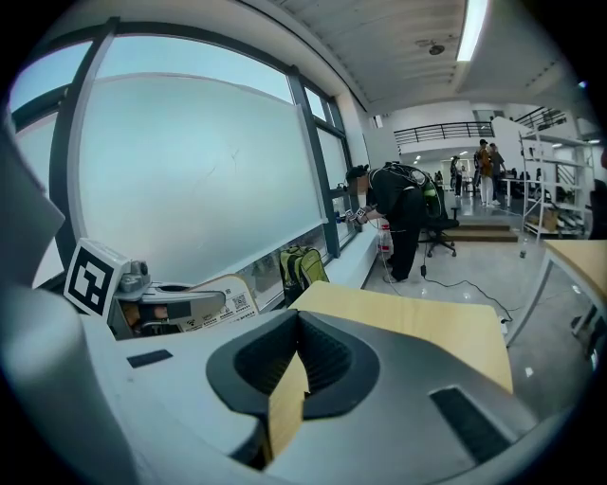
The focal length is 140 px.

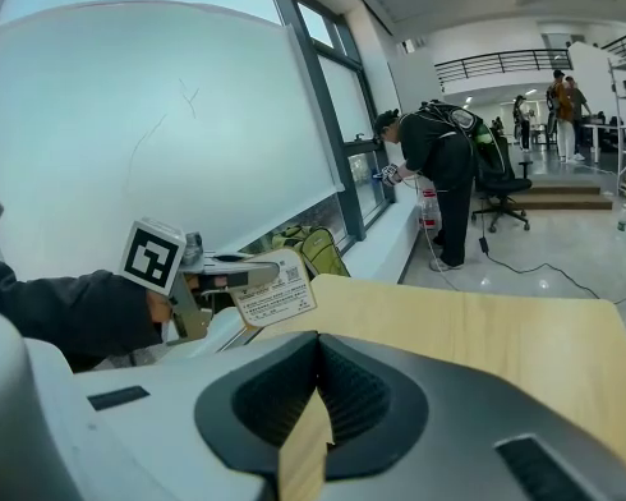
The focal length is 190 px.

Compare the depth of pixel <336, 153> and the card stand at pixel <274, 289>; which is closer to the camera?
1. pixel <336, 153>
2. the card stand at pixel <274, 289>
2
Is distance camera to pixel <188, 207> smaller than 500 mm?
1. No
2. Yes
1
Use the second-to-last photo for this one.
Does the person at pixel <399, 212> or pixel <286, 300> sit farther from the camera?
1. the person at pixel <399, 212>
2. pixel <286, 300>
1
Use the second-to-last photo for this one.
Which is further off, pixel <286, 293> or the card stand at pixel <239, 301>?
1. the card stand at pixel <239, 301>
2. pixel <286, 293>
2
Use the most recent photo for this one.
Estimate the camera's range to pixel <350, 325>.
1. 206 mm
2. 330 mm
2
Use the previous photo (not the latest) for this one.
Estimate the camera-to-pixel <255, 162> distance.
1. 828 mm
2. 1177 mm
1
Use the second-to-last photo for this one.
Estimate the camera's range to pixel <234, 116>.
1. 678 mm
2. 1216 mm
1
